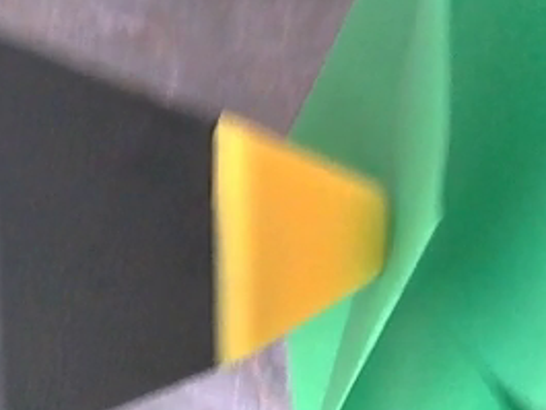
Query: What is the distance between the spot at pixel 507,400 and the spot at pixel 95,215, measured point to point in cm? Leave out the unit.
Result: 8.3
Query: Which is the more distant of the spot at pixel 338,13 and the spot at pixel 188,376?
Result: spot at pixel 338,13
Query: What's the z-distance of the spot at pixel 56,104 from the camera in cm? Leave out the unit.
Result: 11.3
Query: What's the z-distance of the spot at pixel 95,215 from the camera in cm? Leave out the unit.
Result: 11.4
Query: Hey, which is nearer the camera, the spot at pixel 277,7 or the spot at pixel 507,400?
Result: spot at pixel 507,400
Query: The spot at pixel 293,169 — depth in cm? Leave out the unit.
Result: 12.2
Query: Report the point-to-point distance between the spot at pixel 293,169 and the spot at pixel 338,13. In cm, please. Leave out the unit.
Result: 8.5
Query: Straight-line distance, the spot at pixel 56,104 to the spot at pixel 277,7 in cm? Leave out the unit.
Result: 11.0
